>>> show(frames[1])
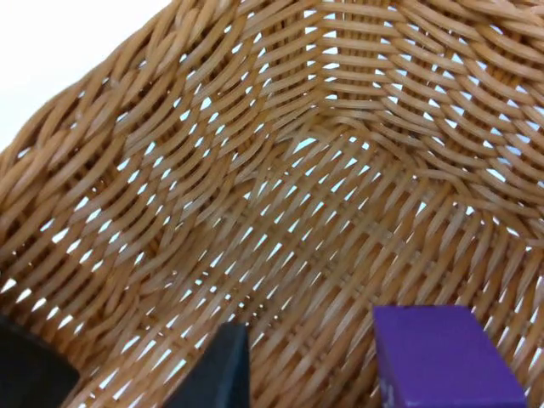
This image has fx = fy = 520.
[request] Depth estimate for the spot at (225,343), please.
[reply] Around 4.0 inches.
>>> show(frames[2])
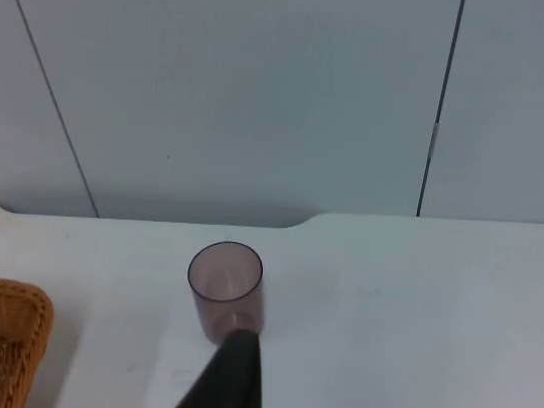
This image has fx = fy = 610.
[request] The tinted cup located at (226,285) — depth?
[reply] About 24.5 inches from the camera.
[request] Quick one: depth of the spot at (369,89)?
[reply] About 23.8 inches.
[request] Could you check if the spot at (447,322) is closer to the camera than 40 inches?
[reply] Yes
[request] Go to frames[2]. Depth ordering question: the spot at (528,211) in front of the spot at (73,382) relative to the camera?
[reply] No
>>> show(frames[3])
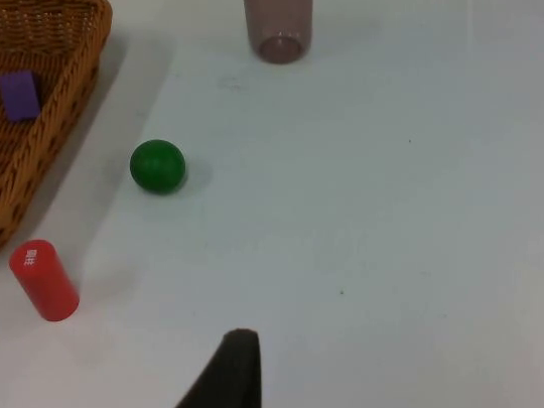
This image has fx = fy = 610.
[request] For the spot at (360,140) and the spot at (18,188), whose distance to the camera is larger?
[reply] The spot at (360,140) sits farther back.
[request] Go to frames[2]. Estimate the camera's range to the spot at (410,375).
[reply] 23.5 inches, roughly.
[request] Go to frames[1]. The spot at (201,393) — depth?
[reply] Roughly 3.3 inches from the viewpoint.
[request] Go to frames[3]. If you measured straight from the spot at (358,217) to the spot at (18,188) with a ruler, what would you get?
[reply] Estimated: 10.1 inches.
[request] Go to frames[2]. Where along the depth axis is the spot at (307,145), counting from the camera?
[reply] I'd say 26.4 inches.
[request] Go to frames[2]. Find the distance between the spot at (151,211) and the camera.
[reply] Approximately 31.1 inches.
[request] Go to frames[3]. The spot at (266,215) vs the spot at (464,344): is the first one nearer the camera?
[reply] No
